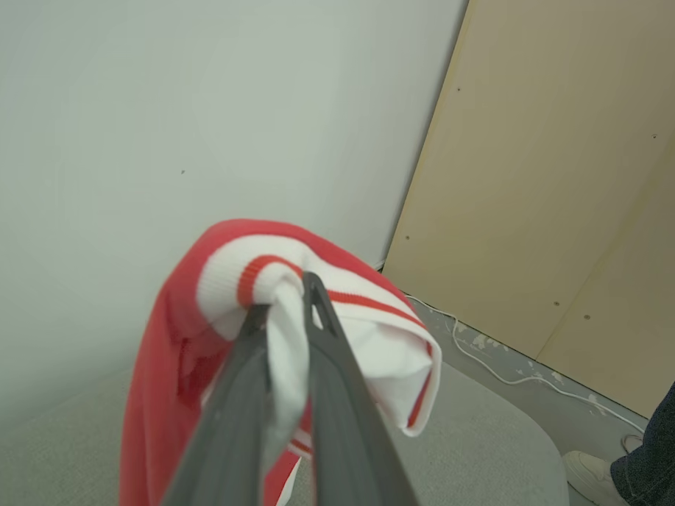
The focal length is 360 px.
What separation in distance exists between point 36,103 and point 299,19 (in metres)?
0.409

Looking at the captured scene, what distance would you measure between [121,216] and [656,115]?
1.106 meters

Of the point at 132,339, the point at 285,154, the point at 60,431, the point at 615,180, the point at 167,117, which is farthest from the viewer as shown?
the point at 615,180

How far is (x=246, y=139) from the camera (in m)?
0.568

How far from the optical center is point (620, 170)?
93.1 cm

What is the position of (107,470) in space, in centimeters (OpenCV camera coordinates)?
(-22.7, 21.8, 32.6)

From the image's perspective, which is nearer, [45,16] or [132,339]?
[45,16]

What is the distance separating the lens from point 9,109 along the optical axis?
1.007 ft

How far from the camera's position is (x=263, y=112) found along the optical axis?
57.5 cm

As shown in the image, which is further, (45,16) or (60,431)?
(60,431)

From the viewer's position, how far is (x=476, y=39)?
3.190 feet

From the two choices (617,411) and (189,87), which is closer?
(189,87)

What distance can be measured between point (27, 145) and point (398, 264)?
3.704 ft

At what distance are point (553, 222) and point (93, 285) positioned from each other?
1078mm

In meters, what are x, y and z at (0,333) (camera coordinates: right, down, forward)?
(-0.407, 0.099, 0.376)

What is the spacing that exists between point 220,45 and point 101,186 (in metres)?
0.251

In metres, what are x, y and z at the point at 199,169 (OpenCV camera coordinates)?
(-0.208, -0.126, 0.517)

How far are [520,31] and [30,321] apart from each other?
117.1 cm

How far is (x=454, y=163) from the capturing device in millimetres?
1104

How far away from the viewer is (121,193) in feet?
1.420

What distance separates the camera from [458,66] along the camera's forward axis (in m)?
1.012

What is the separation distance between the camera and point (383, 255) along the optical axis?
1.241 m

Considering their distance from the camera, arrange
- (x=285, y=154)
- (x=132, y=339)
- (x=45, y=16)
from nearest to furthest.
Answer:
(x=45, y=16) < (x=132, y=339) < (x=285, y=154)
